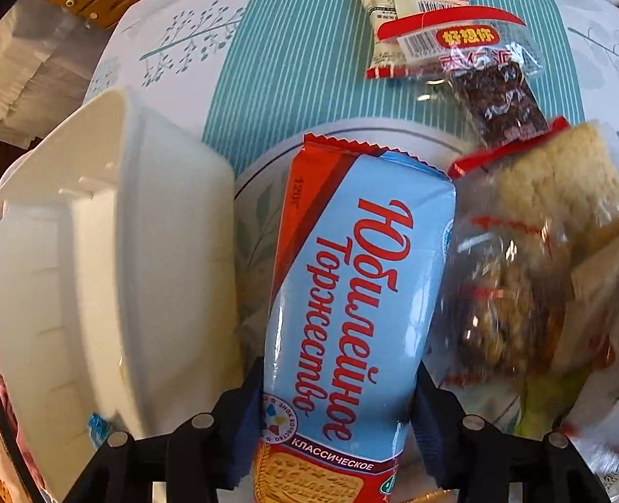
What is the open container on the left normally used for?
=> It is normally used for holding or storing things, or for collecting rubbish.
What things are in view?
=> There is a blue and red biscuit packet, a white plastic bin, several other wrapped snacks, a patterned tablecloth and a black gripper.
Which has the larger distance to the camera, the spot at (506, 349) or the patterned plate located at (258, 193)?
=> The patterned plate located at (258, 193).
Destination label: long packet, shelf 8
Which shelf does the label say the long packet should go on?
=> The label says it should go on shelf 8.
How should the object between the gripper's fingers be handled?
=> Grip it gently by its sides, because squeezing too hard could crush what is inside.
From the camera's point of view, which is nearer: the dark date pack located at (502, 100) or the white plastic bin located at (102, 271)?
=> The dark date pack.
Are the camera and the spot at (547, 110) more than 20 centimetres apart? Answer yes or no.
=> No.
